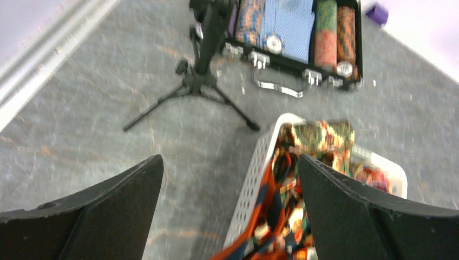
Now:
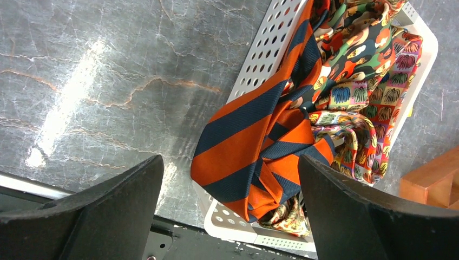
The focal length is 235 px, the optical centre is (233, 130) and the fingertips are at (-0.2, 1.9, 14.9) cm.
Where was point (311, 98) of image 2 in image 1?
[293, 237]
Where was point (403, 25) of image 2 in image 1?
[363, 161]
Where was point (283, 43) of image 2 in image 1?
[254, 198]
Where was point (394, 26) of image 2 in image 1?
[355, 163]
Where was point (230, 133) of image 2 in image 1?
out of view
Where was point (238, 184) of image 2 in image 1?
out of view
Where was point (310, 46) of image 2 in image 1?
[274, 199]
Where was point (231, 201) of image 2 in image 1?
out of view
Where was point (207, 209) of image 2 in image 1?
out of view
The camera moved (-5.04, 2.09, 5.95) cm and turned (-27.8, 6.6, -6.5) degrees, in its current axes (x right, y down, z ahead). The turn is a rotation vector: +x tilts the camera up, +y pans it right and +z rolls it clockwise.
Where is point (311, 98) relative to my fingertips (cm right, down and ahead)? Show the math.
Match in image 1: (293, 237)
Lens distortion: small
With the camera's turn undone = (293, 237) rotated by (27.8, -6.6, 6.5) degrees = (255, 120)
Parallax in x = 255 − 311 = -56 px
Pixels from centre = 255 − 233 = 22 px
Depth = (focal length × move right − pixels from centre × move ahead) / parallax = (235 × (-5.04) − 22 × 5.95) / (-56) = (-1184.4 − 130.9) / (-56) = -1315.3 / (-56) = 23.5 cm
Right of the camera = (x − centre x) × depth / focal length = (311 − 233) × 23.5 / 235 = 7.8 cm
Down from the camera = (y − centre y) × depth / focal length = (98 − 130) × 23.5 / 235 = -3.2 cm
Offset = (right, down, depth) − fingertips = (7.8, -3.2, 23.5) − (-0.2, 1.9, 14.9) = (8.0, -5.1, 8.6) cm
Would closing now pinch that exact spot? no
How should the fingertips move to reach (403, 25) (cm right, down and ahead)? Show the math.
Match in image 1: (363, 161)
Lens distortion: small
With the camera's turn undone = (363, 161) rotated by (27.8, -6.6, 6.5) degrees = (336, 58)
Parallax in x = 336 − 403 = -67 px
Pixels from centre = 336 − 233 = 103 px
Depth = (focal length × move right − pixels from centre × move ahead) / parallax = (235 × (-5.04) − 103 × 5.95) / (-67) = (-1184.4 − 612.85) / (-67) = -1797.25 / (-67) = 26.8 cm
Right of the camera ≈ 19.7 cm
Down from the camera ≈ -12.1 cm
Offset = (right, down, depth) − fingertips = (19.7, -12.1, 26.8) − (-0.2, 1.9, 14.9) = (19.9, -14.0, 11.9) cm
Would closing now pinch that exact spot? no
